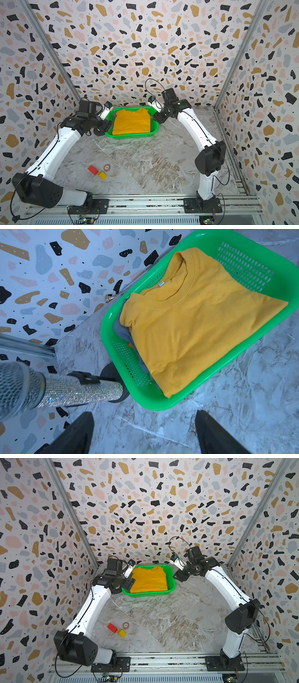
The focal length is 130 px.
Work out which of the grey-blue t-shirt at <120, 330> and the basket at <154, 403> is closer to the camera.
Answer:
the basket
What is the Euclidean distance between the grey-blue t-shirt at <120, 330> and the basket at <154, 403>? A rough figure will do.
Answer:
about 0.17 m
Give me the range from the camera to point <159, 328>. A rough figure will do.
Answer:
about 0.29 m
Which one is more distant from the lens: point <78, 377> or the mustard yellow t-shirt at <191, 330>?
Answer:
the mustard yellow t-shirt at <191, 330>
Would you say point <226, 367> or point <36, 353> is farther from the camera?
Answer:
point <36, 353>
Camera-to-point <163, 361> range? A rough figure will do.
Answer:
about 0.27 m
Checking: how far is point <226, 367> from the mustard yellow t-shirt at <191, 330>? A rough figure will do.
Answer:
about 0.13 m
